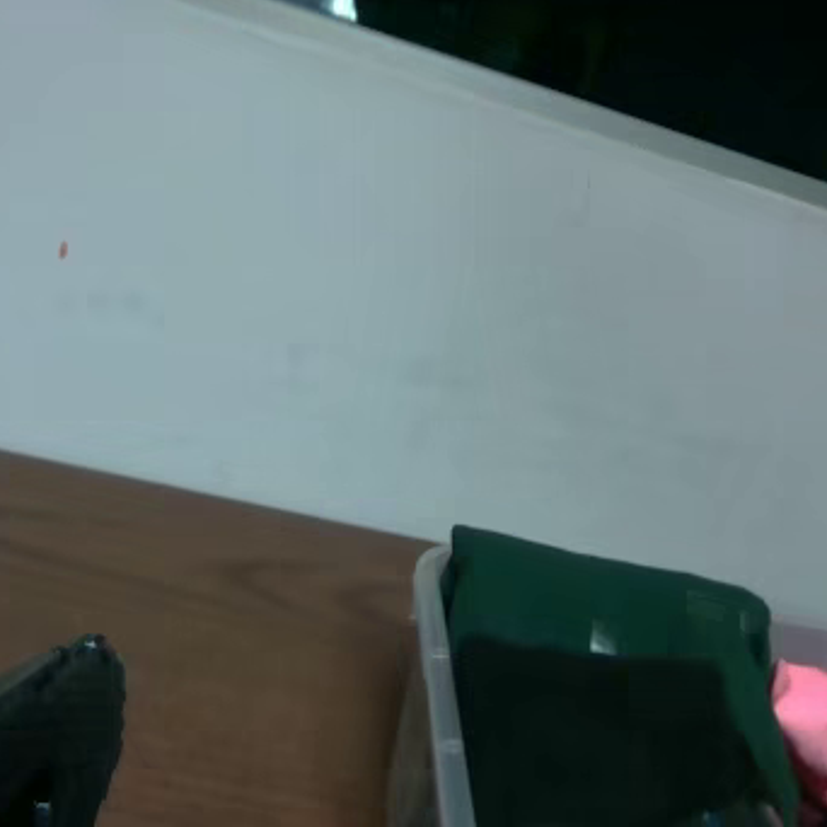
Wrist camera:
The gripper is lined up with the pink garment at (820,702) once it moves 17 centimeters to the right and 24 centimeters down.
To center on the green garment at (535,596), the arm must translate right.
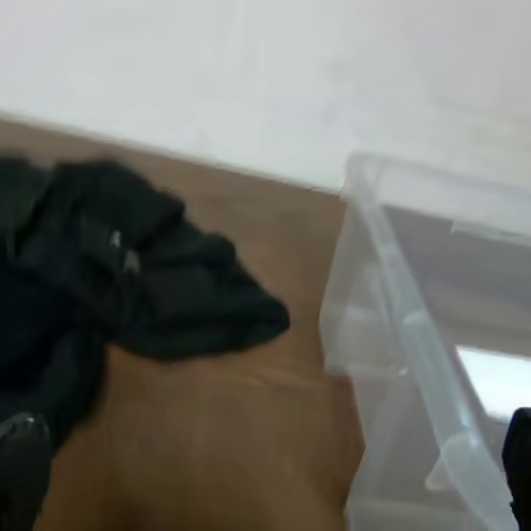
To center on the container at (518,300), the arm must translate right.
